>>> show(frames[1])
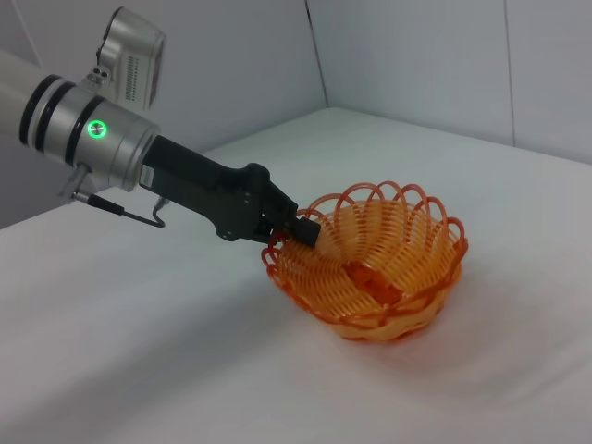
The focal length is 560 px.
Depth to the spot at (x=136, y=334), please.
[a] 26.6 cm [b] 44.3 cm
b
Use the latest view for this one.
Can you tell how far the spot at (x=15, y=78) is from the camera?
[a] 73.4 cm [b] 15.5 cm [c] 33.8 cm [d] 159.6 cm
c
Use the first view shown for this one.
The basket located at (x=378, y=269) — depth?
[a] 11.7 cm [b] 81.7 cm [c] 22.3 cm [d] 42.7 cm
d
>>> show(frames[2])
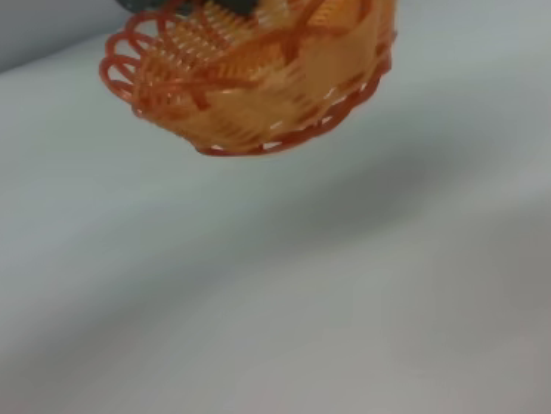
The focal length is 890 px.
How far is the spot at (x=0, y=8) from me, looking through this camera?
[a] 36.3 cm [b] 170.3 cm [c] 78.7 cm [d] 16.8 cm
c
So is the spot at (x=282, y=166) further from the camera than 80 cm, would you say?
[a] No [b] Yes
a
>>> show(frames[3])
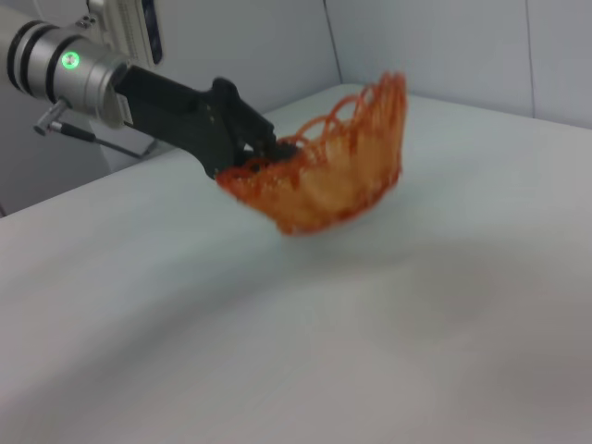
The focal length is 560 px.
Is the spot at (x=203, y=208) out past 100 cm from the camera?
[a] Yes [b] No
b
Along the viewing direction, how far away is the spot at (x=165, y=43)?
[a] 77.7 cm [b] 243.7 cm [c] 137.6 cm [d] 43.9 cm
a
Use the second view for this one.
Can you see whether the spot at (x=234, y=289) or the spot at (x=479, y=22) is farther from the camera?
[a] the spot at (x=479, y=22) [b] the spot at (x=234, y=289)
a
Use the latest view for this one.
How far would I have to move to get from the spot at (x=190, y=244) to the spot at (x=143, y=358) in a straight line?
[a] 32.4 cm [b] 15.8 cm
b
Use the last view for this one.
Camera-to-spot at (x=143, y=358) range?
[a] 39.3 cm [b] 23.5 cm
a
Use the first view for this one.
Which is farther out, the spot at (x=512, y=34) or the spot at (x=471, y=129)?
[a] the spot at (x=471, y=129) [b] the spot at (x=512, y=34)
a
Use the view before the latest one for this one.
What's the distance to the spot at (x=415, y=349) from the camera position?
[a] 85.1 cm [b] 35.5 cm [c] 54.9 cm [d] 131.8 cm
b
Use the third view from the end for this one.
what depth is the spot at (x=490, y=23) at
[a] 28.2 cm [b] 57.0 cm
b
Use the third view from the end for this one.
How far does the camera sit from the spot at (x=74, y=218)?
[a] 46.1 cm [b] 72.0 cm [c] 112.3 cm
b
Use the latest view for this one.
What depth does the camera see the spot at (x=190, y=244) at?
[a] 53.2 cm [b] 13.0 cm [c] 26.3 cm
a
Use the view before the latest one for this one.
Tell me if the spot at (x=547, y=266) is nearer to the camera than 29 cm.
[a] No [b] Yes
a
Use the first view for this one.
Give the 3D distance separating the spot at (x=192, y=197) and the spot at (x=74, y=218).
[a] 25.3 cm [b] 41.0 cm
b
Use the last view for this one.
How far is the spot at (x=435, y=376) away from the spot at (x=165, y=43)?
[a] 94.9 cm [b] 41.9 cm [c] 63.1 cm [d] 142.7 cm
c
